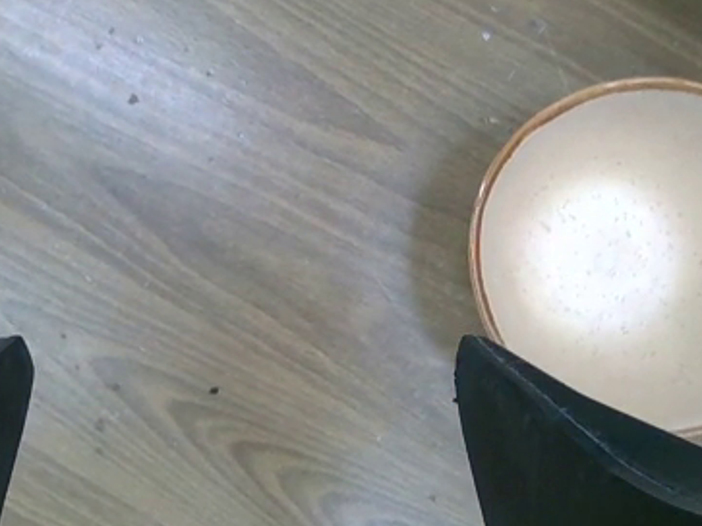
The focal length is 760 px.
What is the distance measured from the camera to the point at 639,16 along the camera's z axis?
0.306 meters

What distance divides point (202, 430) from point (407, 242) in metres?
0.110

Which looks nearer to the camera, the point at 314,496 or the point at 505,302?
the point at 505,302

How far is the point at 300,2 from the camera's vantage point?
29.7 centimetres

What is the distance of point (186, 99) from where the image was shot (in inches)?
11.63

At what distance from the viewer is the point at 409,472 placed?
30.4 cm

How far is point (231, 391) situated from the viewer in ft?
0.980

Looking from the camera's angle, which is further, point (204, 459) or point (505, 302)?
point (204, 459)

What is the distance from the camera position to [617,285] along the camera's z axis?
297mm

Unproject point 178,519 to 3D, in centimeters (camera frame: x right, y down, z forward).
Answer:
(-6.9, 10.2, 29.8)

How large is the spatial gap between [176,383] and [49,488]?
2.66 inches

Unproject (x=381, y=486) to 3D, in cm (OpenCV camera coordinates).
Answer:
(1.2, 8.8, 30.3)

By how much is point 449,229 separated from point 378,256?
3.0cm

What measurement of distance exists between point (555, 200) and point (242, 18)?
0.140 metres

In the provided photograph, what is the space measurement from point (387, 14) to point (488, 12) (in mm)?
39

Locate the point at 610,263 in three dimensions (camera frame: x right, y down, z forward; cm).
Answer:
(9.7, 0.0, 29.7)

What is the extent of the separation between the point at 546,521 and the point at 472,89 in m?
0.224

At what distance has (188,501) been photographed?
0.299 m

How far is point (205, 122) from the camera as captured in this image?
0.971ft

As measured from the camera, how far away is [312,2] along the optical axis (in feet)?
0.977
